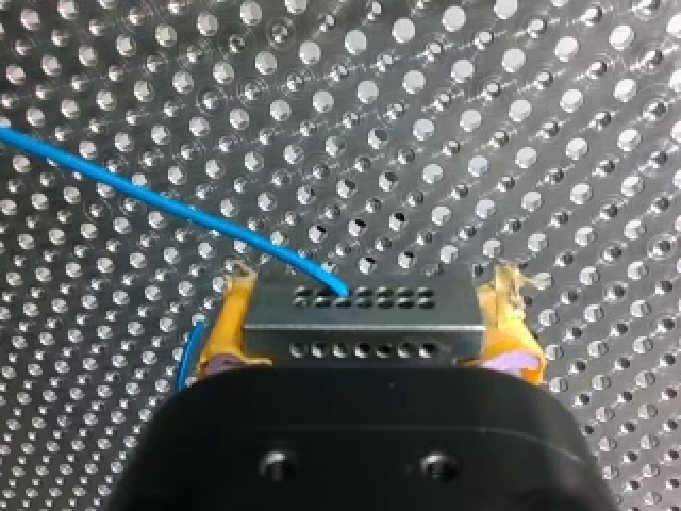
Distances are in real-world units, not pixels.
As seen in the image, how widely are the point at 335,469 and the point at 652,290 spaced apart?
254 mm

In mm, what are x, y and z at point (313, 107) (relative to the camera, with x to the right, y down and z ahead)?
(-12, -65, 279)

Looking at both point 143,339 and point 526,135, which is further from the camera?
point 143,339

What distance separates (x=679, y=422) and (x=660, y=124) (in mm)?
155

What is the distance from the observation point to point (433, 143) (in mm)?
275

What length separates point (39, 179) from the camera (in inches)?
13.09

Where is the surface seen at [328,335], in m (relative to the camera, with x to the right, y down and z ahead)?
(-0.002, 0.015, 0.116)

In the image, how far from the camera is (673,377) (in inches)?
11.91

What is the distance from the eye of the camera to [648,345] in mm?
299

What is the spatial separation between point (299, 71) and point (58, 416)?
0.284m

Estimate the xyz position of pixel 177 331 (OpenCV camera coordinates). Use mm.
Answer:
(-91, 42, 360)

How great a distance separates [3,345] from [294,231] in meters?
0.212

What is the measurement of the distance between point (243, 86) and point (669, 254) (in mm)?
200

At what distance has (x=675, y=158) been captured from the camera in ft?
0.838

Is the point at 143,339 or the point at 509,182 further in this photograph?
the point at 143,339

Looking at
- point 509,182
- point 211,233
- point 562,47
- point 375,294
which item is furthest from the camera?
point 211,233

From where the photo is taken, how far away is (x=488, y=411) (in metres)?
0.081

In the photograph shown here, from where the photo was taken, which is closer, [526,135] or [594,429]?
[526,135]

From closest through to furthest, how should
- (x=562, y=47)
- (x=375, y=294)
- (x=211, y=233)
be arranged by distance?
(x=375, y=294) < (x=562, y=47) < (x=211, y=233)

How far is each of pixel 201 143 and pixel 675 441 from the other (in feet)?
0.913

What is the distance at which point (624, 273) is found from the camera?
0.283 metres

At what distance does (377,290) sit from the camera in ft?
0.400

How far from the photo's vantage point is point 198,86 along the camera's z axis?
287mm
